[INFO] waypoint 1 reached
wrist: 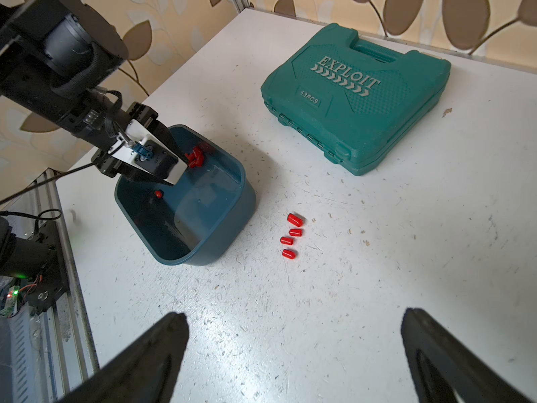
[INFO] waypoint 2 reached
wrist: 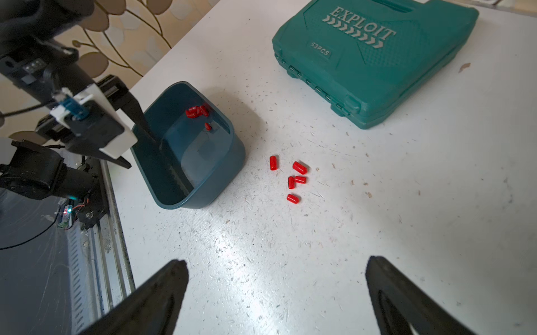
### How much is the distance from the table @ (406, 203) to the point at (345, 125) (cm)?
It comes to 13.1 cm.

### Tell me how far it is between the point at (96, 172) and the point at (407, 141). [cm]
About 66.1 cm, straight-line.

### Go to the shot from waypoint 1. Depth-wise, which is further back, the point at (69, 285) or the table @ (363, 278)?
My answer is the point at (69, 285).

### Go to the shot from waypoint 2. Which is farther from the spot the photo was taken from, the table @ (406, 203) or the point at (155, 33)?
The point at (155, 33) is the farther one.

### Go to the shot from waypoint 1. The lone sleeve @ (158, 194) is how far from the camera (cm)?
Roughly 44.8 cm from the viewpoint.

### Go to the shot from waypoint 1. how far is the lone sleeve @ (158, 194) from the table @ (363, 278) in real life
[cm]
Just about 38.2 cm.

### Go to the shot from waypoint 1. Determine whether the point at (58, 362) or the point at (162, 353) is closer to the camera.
I'd say the point at (162, 353).

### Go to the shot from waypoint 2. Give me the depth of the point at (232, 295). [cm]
Roughly 26.4 cm.

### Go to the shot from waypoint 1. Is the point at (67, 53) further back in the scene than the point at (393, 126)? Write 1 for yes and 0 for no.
0

